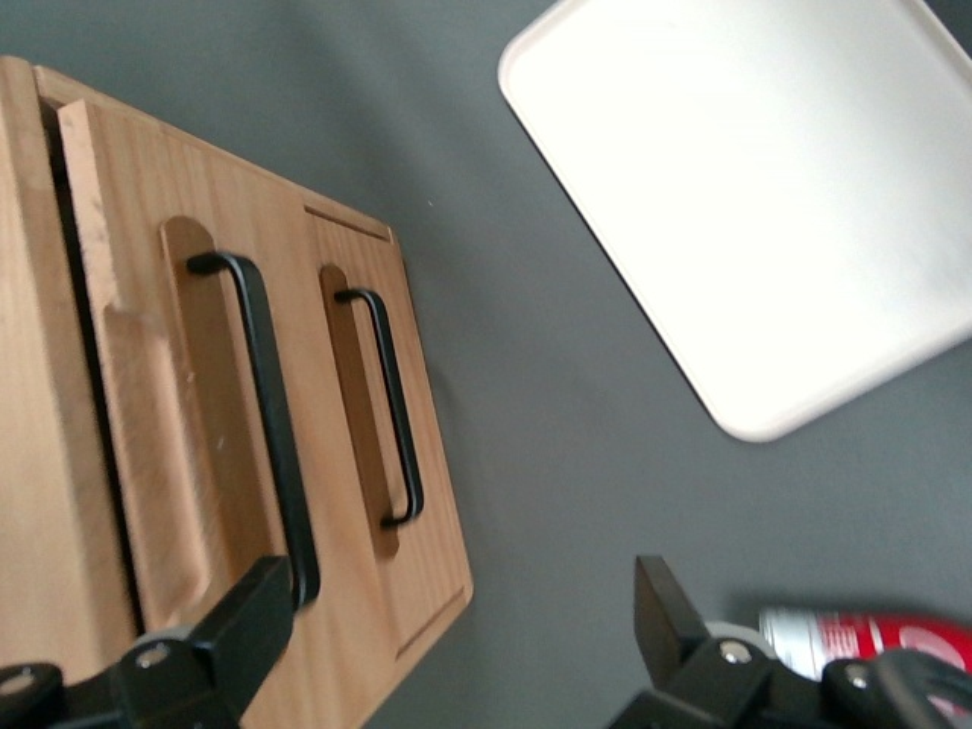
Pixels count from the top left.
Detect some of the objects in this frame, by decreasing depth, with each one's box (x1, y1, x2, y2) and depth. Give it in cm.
- white tray: [500, 0, 972, 440], 43.5 cm
- red can: [759, 609, 972, 680], 41.9 cm
- wooden cabinet: [0, 59, 472, 727], 23.5 cm

